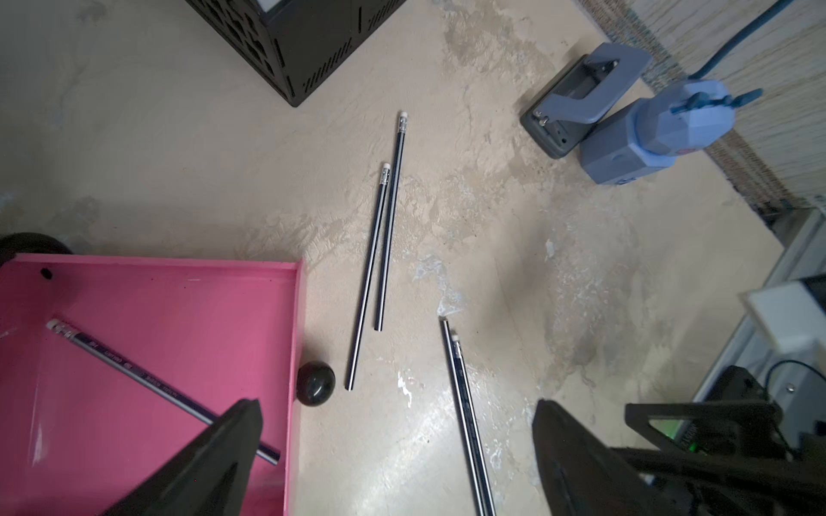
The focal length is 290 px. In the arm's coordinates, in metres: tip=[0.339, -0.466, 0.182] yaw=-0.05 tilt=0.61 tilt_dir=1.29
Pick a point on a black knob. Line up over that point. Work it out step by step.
Black knob: pixel (316, 377)
Going straight down, the gripper lands at: (374, 337)
Gap right in the picture ≈ -0.044 m
Gap up in the picture ≈ -0.020 m
Picture right, in the arm's axes = (cos(yaw), sin(yaw)) = (cos(-0.05), sin(-0.05)) = (0.999, -0.050)
Picture up, in the arm's axes = (-sin(yaw), cos(yaw)) = (0.050, 0.999)
Move = gap right × picture right + gap up × picture up = -0.044 × (0.999, -0.050) + (-0.020) × (0.050, 0.999) = (-0.045, -0.018) m
Target = tip + move = (0.339, -0.466) + (-0.045, -0.018) = (0.294, -0.484) m
Distance to move = √((-0.045)² + (-0.018)²) = 0.048 m
Already lined up (within 0.02 m)? 0.048 ≥ 0.02, so no
